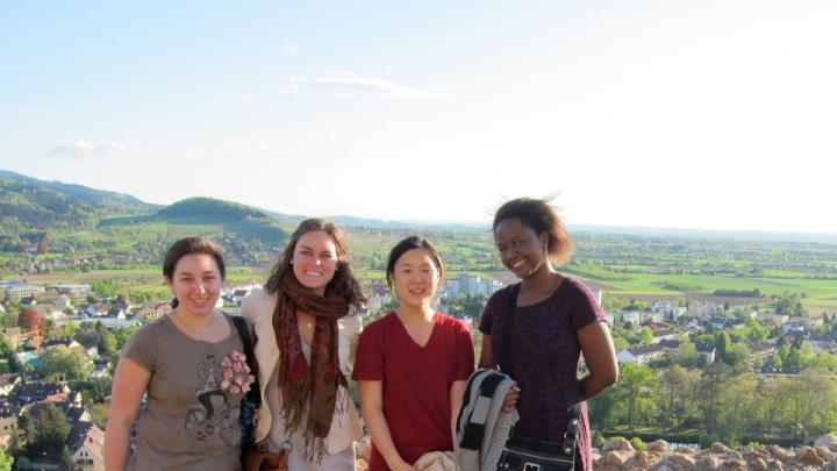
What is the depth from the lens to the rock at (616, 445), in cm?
533.2
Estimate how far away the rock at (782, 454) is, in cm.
523.4
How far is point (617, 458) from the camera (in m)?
4.914
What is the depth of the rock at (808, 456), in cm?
512.1
